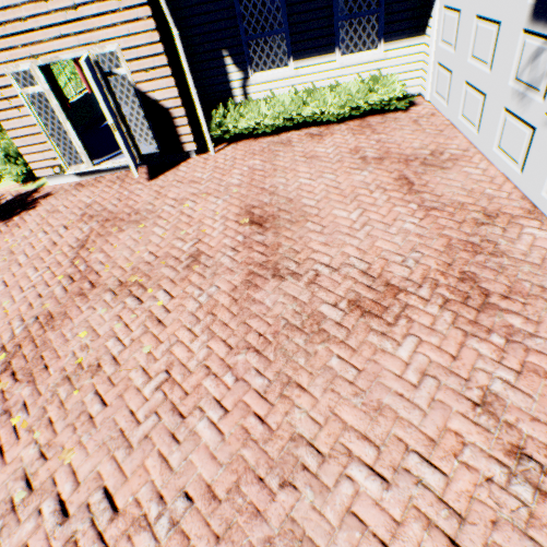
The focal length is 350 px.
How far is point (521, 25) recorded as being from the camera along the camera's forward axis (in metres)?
4.40

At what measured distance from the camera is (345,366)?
3.44 meters

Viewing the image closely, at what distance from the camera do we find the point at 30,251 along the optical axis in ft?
21.8

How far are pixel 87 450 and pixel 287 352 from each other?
2136 millimetres

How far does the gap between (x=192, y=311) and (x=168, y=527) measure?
232 cm

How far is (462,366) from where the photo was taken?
3187 mm

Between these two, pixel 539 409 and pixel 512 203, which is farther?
pixel 512 203

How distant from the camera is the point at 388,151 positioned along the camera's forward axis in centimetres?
667

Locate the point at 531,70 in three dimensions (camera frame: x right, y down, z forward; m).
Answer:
(3.20, -2.52, 4.31)

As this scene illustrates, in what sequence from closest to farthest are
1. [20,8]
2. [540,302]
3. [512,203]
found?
[540,302] → [512,203] → [20,8]

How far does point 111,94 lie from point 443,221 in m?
7.08

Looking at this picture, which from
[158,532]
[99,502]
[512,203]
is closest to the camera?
[158,532]

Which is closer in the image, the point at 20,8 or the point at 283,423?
the point at 283,423

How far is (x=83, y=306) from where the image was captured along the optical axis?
502 cm

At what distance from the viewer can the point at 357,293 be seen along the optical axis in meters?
4.13

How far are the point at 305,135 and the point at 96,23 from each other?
4.54 metres

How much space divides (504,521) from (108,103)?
864 cm

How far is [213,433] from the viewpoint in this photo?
3204 mm

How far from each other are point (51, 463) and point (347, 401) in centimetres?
285

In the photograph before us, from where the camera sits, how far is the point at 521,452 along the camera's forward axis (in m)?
2.59

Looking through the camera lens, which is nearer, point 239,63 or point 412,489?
point 412,489

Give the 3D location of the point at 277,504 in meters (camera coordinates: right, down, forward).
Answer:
(0.04, 1.79, 2.67)

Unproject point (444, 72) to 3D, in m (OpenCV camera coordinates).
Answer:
(3.38, -3.95, 6.88)
